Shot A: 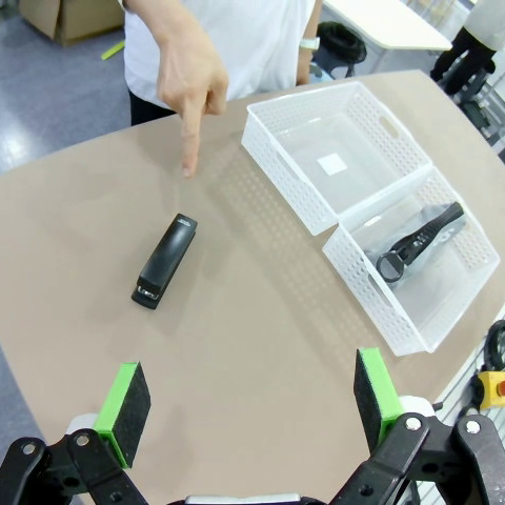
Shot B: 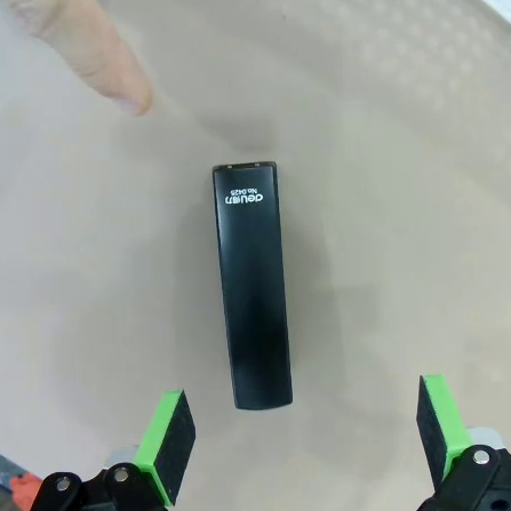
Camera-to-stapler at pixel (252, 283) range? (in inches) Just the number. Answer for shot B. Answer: 7.1
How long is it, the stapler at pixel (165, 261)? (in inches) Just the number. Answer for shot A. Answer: 4.7
